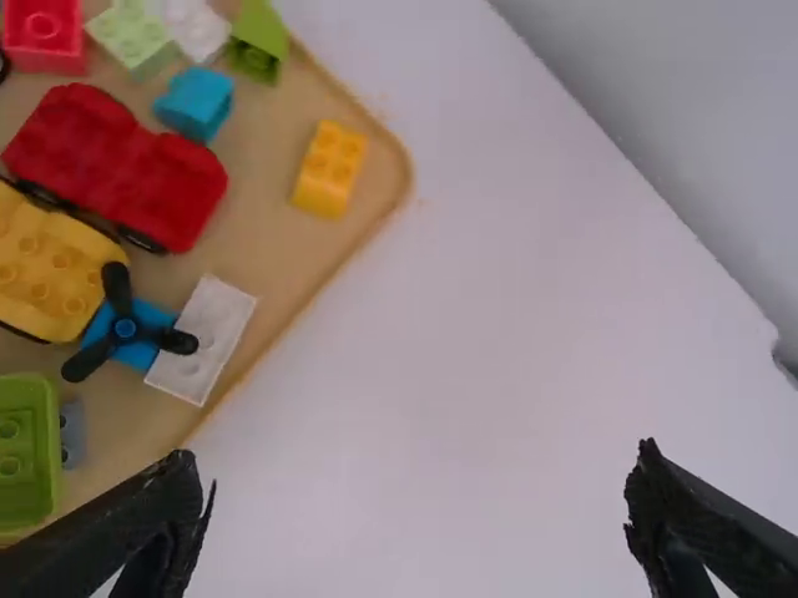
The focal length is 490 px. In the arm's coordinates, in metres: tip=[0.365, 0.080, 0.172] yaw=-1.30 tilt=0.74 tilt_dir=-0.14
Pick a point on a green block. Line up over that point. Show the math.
Green block: pixel (21, 455)
Going straight down, the gripper lands at: (288, 431)
Offset right in the picture ≈ -0.119 m
Offset up in the picture ≈ -0.007 m
Picture right, in the arm's axes = (cos(yaw), sin(yaw)) = (cos(-1.30), sin(-1.30)) = (0.267, -0.964)
Picture up, in the arm's axes = (-sin(yaw), cos(yaw)) = (0.964, 0.267)
Move = offset right × picture right + offset up × picture up = -0.119 × (0.267, -0.964) + (-0.007) × (0.964, 0.267) = (-0.039, 0.113) m
New position = tip + move = (0.365, 0.080) + (-0.039, 0.113) = (0.326, 0.193) m
Distance to move = √((-0.039)² + 0.113²) = 0.120 m
Already lined up (within 0.02 m)? 0.120 ≥ 0.02, so no
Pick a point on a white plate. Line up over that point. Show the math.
White plate: pixel (210, 335)
Going straight down, the gripper lands at: (288, 431)
Offset right in the picture ≈ -0.046 m
Offset up in the picture ≈ 0.051 m
Picture right, in the arm's axes = (cos(yaw), sin(yaw)) = (cos(-1.30), sin(-1.30)) = (0.267, -0.964)
Picture up, in the arm's axes = (-sin(yaw), cos(yaw)) = (0.964, 0.267)
Move = offset right × picture right + offset up × picture up = -0.046 × (0.267, -0.964) + 0.051 × (0.964, 0.267) = (0.037, 0.058) m
New position = tip + move = (0.365, 0.080) + (0.037, 0.058) = (0.402, 0.138) m
Distance to move = √(0.037² + 0.058²) = 0.069 m
Already lined up (within 0.02 m)? 0.069 ≥ 0.02, so no
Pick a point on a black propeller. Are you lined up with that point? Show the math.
Black propeller: pixel (125, 328)
Going straight down, the gripper lands at: (288, 431)
Offset right in the picture ≈ -0.084 m
Offset up in the picture ≈ 0.051 m
Picture right, in the arm's axes = (cos(yaw), sin(yaw)) = (cos(-1.30), sin(-1.30)) = (0.267, -0.964)
Picture up, in the arm's axes = (-sin(yaw), cos(yaw)) = (0.964, 0.267)
Move = offset right × picture right + offset up × picture up = -0.084 × (0.267, -0.964) + 0.051 × (0.964, 0.267) = (0.027, 0.095) m
New position = tip + move = (0.365, 0.080) + (0.027, 0.095) = (0.392, 0.175) m
Distance to move = √(0.027² + 0.095²) = 0.099 m
Lined up (within 0.02 m)? 0.099 ≥ 0.02, so no
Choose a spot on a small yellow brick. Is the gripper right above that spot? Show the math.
Small yellow brick: pixel (327, 171)
Going straight down, the gripper lands at: (288, 431)
Offset right in the picture ≈ 0.011 m
Offset up in the picture ≈ 0.152 m
Picture right, in the arm's axes = (cos(yaw), sin(yaw)) = (cos(-1.30), sin(-1.30)) = (0.267, -0.964)
Picture up, in the arm's axes = (-sin(yaw), cos(yaw)) = (0.964, 0.267)
Move = offset right × picture right + offset up × picture up = 0.011 × (0.267, -0.964) + 0.152 × (0.964, 0.267) = (0.149, 0.030) m
New position = tip + move = (0.365, 0.080) + (0.149, 0.030) = (0.514, 0.110) m
Distance to move = √(0.149² + 0.030²) = 0.152 m
Lined up (within 0.02 m)? 0.152 ≥ 0.02, so no
